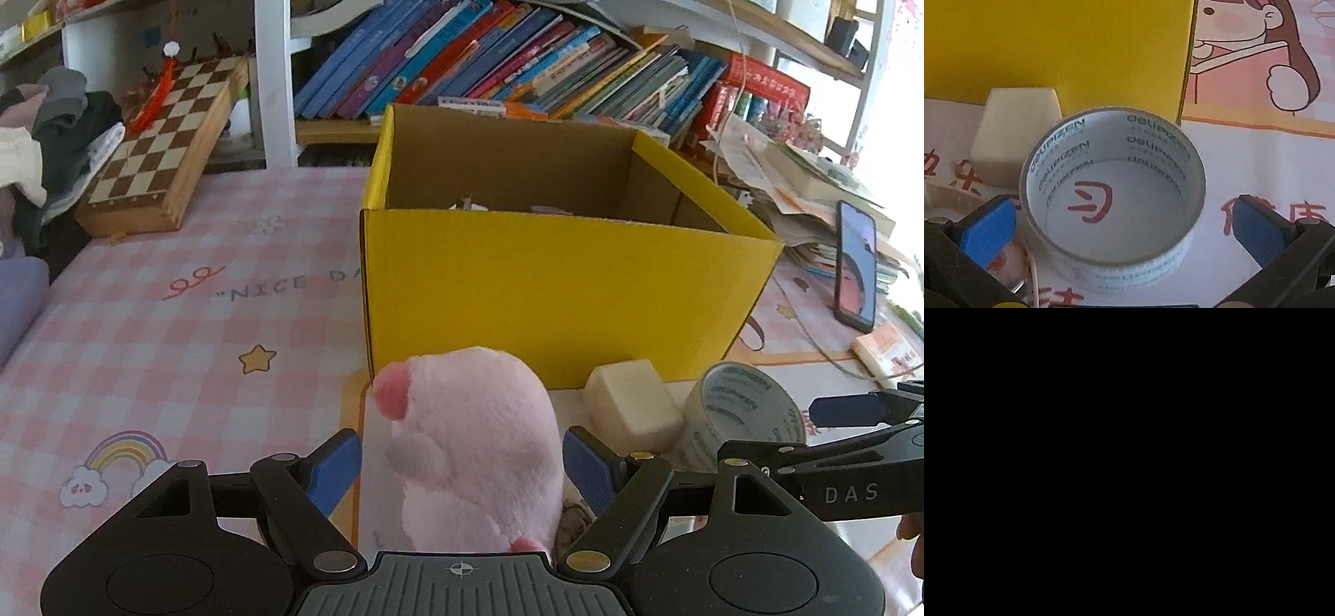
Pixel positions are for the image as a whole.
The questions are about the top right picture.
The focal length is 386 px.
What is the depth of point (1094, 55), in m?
0.19
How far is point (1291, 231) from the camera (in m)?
0.09
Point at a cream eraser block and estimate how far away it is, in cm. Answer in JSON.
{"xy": [1016, 137], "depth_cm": 19.7}
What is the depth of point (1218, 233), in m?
0.19
